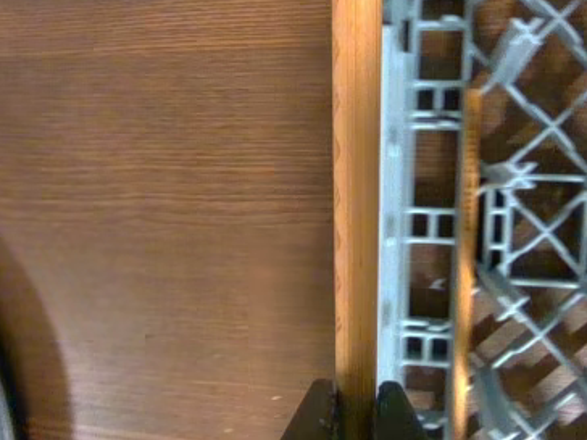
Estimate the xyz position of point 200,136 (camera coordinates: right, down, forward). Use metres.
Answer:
(-0.055, -0.051, 0.322)

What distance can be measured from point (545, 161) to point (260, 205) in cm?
16.2

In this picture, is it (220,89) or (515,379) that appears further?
(220,89)

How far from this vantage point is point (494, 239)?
0.886 ft

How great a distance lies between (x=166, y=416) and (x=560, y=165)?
277 millimetres

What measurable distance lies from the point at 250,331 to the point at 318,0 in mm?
198

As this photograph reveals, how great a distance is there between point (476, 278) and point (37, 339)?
28.1cm

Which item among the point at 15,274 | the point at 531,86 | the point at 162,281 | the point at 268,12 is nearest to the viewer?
the point at 531,86

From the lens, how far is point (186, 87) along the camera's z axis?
32.2 centimetres

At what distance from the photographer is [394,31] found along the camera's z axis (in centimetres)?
26.5

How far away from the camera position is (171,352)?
0.33 metres

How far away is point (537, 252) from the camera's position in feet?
0.88

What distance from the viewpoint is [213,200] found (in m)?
0.32

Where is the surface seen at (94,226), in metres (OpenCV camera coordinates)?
(-0.124, 0.004, 0.343)

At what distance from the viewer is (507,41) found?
20.6 centimetres

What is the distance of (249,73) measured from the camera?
0.31 meters

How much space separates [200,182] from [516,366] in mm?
211

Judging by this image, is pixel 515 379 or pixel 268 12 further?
pixel 268 12

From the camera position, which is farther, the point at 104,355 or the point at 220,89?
the point at 104,355

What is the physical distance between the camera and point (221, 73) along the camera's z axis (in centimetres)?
31.6

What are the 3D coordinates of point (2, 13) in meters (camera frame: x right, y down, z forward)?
(-0.185, -0.132, 0.351)

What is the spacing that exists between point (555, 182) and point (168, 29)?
24.1cm

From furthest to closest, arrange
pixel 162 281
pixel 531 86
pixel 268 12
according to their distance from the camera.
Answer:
pixel 162 281 > pixel 268 12 > pixel 531 86
